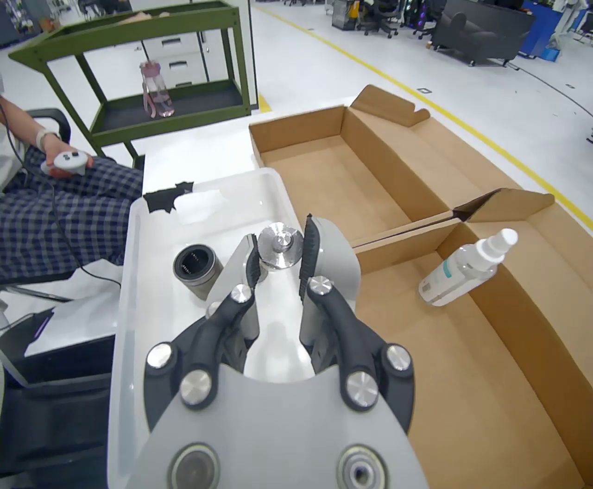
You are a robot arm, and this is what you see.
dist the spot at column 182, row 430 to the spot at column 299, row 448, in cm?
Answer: 2.7 cm
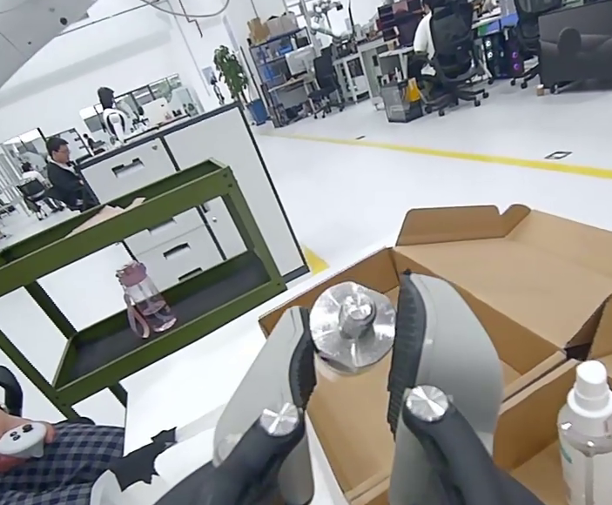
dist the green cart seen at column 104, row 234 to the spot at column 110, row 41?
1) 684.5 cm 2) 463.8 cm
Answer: 1) 684.5 cm
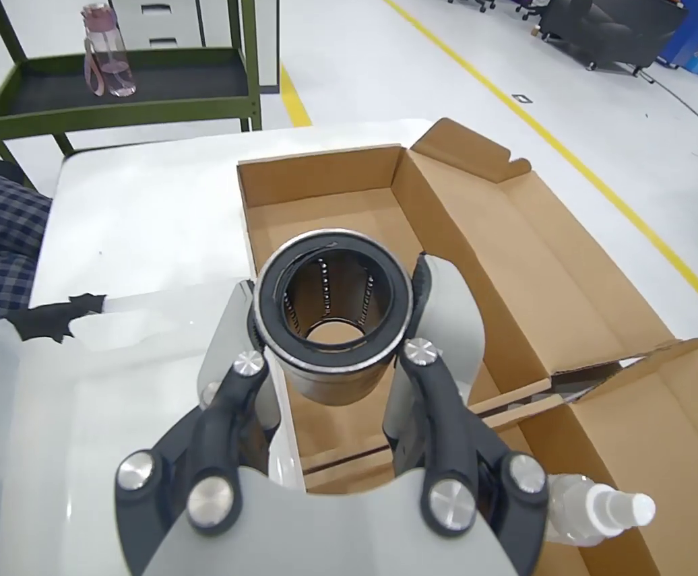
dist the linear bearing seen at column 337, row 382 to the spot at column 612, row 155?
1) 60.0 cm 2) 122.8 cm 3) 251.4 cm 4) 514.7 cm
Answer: 3) 251.4 cm
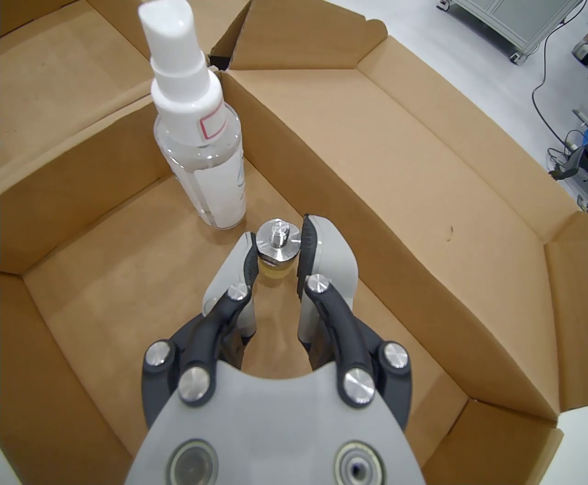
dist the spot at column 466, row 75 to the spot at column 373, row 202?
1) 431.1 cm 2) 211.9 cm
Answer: 2) 211.9 cm
